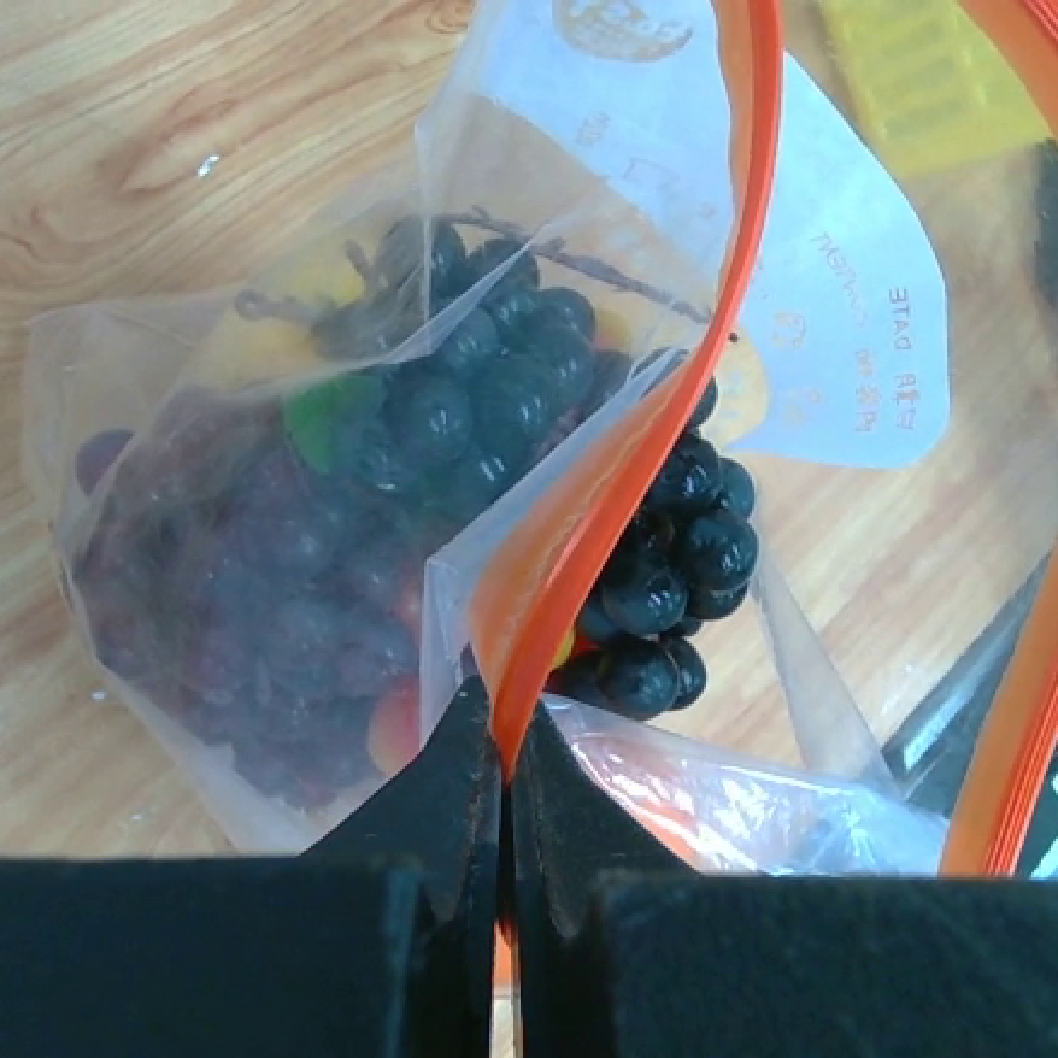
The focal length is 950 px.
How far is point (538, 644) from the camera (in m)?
0.114
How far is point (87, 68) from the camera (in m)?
0.277
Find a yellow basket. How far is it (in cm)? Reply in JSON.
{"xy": [941, 102], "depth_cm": 37.2}
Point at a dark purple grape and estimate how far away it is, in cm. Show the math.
Location: (642, 680)
Edge pixels: (598, 679), (678, 679)
Apparent size = 678 - 598 = 80 px
Actual size ≈ 1.9 cm
Distance from the camera = focal length * actual size / apparent size = 950 * 1.9 / 80 = 22.6 cm
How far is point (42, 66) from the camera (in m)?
0.272
